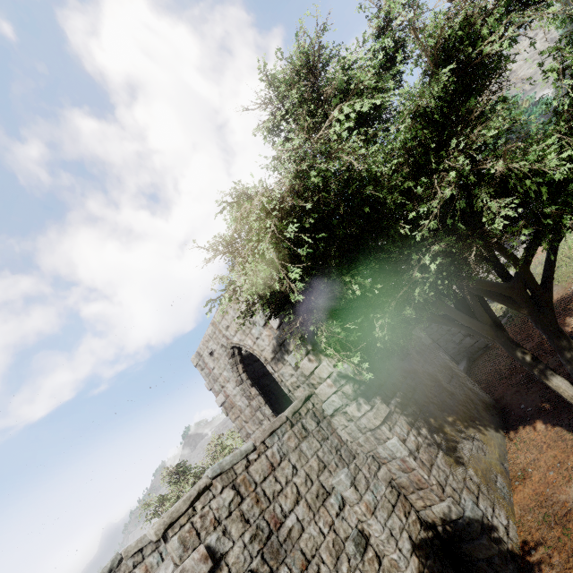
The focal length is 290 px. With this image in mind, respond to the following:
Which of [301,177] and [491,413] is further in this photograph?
[491,413]

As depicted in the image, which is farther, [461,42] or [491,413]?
[491,413]

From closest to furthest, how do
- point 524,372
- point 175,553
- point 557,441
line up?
point 175,553, point 557,441, point 524,372

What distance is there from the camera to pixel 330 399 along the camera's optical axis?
8.17 metres

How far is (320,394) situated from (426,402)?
135 inches

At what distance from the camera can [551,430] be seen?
827 cm

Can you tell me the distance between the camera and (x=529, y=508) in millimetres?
7141

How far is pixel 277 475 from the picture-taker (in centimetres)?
654

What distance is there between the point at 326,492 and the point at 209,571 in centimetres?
297

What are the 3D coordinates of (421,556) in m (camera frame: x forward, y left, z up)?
(6.43, -3.02, -6.05)

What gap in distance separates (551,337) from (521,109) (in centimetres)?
2290

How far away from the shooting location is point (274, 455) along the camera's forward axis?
22.5 ft

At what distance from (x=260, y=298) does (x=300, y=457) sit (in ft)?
13.8

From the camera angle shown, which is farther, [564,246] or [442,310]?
[564,246]

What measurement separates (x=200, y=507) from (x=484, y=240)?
736 cm

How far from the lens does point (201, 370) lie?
1246 centimetres

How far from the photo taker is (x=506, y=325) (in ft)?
48.5

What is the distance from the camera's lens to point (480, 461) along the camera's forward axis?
8.12 metres

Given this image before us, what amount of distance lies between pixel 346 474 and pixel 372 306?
13.5 ft

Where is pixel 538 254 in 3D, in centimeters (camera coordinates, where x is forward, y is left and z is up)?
(2064, -1816, 229)

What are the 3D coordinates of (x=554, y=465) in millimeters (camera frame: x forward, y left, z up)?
(7457, -6979, -4649)

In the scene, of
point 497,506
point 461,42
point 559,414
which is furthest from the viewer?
point 559,414

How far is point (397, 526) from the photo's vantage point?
261 inches
